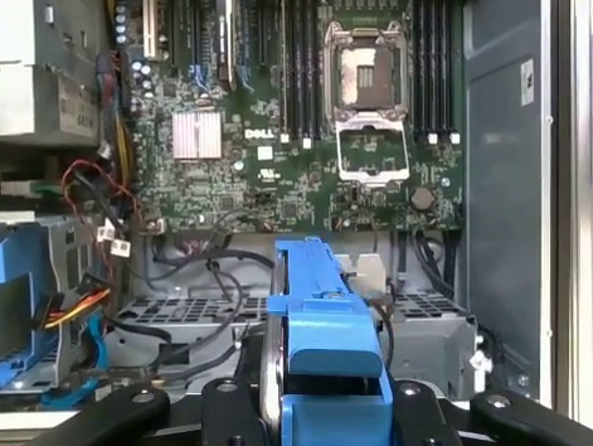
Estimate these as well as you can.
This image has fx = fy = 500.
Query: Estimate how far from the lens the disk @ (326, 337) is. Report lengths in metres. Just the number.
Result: 0.108
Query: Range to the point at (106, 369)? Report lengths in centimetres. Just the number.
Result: 32.7
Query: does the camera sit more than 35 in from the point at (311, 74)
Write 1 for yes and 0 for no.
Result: 0
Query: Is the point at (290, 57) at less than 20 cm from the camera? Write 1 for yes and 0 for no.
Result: 0
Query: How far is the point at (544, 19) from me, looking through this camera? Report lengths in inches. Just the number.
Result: 13.1
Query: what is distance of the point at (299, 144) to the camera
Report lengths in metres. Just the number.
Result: 0.463
